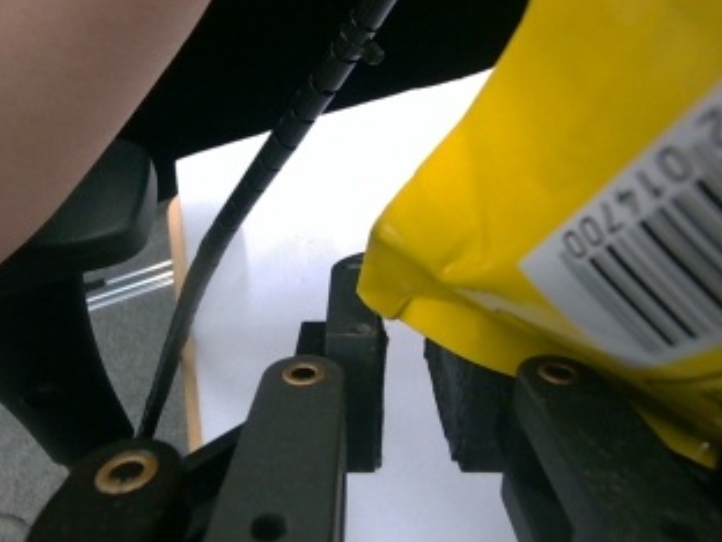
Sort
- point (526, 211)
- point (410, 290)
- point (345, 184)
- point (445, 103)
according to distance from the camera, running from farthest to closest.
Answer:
point (445, 103)
point (345, 184)
point (410, 290)
point (526, 211)

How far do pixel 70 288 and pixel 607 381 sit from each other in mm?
278

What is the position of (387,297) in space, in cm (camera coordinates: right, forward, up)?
(0.5, 8.6, -0.5)

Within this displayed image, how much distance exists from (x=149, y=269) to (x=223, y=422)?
109.6 centimetres

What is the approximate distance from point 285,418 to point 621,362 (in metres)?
0.046

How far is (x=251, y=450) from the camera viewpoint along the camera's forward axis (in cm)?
6.0

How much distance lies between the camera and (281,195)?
314mm

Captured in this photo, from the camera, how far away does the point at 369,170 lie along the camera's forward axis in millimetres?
316

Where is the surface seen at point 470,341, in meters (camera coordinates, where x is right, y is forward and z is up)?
(0.018, 0.083, -0.012)

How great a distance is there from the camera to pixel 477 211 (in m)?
0.068

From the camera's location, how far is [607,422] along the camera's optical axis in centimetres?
6.4

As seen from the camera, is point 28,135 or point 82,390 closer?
point 28,135

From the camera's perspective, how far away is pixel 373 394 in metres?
0.087

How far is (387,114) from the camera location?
1.145 ft

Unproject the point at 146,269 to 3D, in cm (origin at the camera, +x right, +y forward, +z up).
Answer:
(-52.0, 122.1, 0.3)

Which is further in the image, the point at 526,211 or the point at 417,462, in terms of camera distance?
the point at 417,462

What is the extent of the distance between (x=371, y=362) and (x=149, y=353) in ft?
3.596

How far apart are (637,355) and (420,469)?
15.0cm

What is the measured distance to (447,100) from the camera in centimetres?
34.9

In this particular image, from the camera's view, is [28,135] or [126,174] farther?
[126,174]

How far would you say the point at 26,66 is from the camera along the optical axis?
118 millimetres

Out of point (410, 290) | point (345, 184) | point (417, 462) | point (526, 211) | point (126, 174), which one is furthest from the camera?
point (345, 184)
